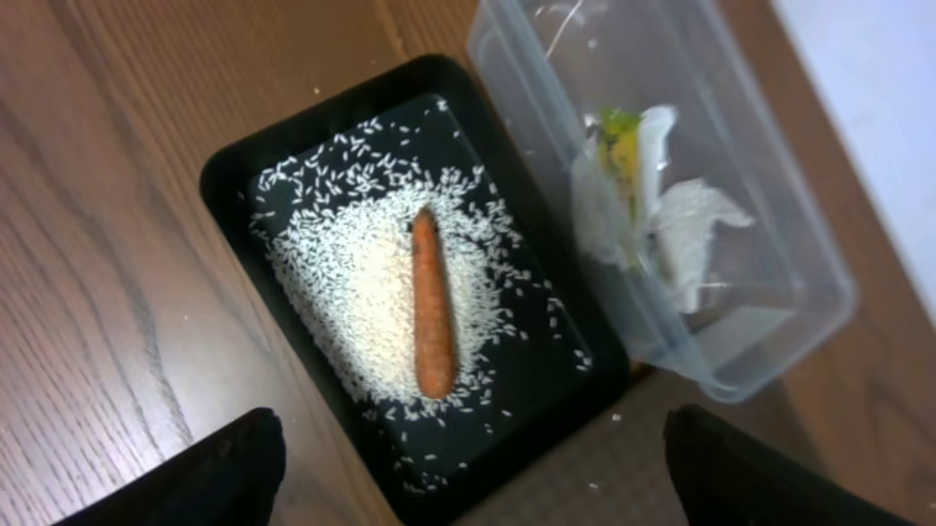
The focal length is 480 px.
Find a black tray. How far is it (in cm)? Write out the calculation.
Location: (553, 393)
Opposite edges: (317, 105), (530, 459)
Apparent size = sqrt((530 - 317)**2 + (459 - 105)**2) = 413 px
Actual size ~ 28.4 cm
Distance from the camera = focal length * actual size / apparent size = 480 * 28.4 / 413 = 33.0 cm
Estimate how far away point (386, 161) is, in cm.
34.5
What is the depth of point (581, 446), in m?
0.363
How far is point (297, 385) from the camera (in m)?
0.323
